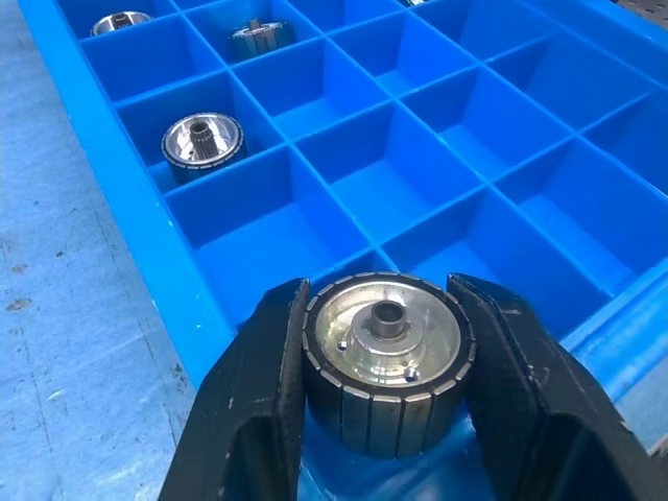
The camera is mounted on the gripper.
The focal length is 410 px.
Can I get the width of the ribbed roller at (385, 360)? approx. 0.030 m
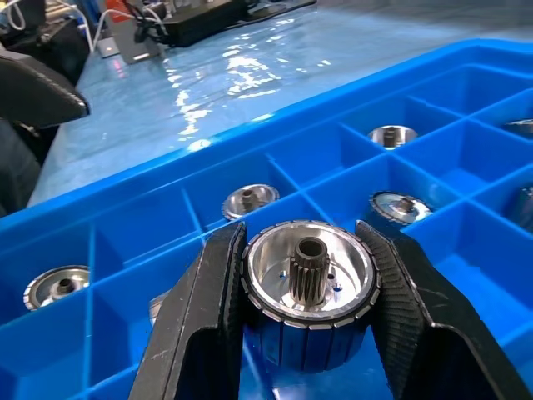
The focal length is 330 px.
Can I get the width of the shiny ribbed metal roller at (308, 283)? approx. 0.030 m
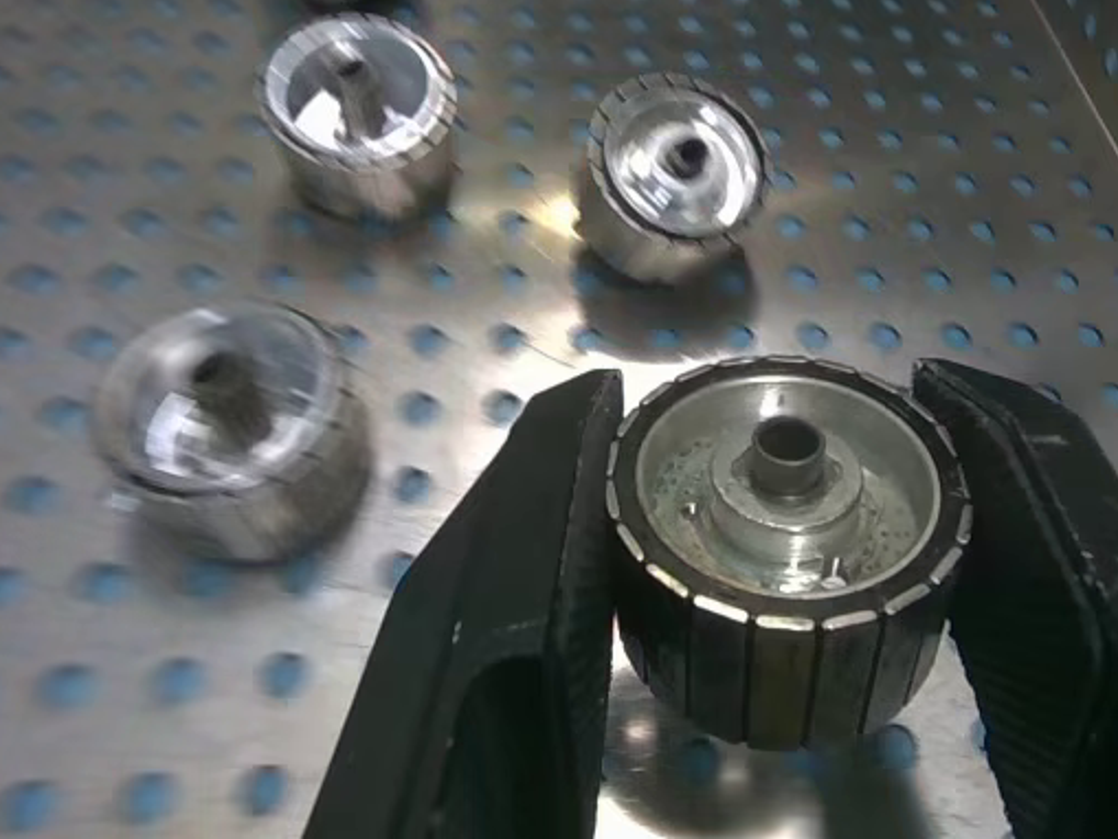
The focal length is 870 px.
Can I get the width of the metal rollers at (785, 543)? approx. 0.032 m
